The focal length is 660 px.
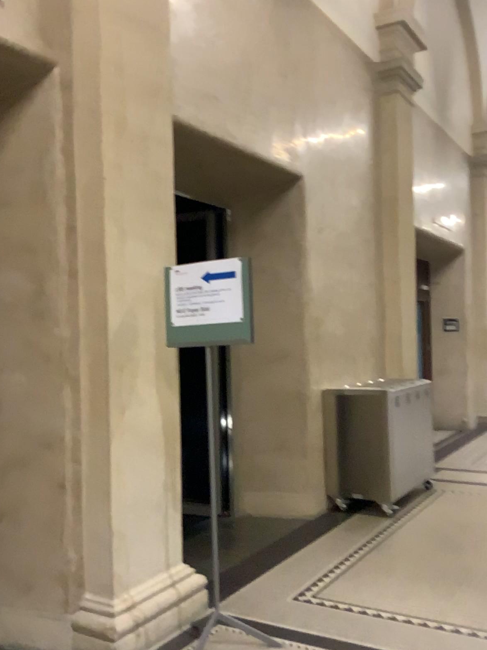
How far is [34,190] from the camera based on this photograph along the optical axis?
10.2 ft

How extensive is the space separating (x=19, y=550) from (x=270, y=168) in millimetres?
3076

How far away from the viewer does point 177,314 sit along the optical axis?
10.4 feet

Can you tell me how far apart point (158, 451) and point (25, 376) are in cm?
75

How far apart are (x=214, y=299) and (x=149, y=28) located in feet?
4.66

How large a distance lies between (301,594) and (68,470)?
4.99ft

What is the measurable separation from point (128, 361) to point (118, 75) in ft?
4.48

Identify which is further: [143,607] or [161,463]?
[161,463]

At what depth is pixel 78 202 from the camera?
3110 millimetres

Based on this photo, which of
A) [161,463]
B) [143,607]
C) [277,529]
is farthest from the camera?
[277,529]

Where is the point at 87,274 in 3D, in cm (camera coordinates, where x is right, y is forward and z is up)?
(-73, 309, 24)

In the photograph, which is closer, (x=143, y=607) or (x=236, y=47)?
(x=143, y=607)

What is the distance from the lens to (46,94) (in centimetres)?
312

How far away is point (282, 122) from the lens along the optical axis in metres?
4.98

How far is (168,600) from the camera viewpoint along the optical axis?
3.19 m

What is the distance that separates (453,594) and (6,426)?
2.53m

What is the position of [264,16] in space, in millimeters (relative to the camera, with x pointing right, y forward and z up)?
(152, 4838, 2234)

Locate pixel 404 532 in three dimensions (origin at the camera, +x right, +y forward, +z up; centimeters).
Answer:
(116, 474, -150)

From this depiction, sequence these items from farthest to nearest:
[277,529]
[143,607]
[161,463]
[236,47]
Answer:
[277,529], [236,47], [161,463], [143,607]

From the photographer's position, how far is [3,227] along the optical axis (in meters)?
3.15

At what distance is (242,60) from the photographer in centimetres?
453

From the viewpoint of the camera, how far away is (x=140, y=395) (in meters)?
3.24
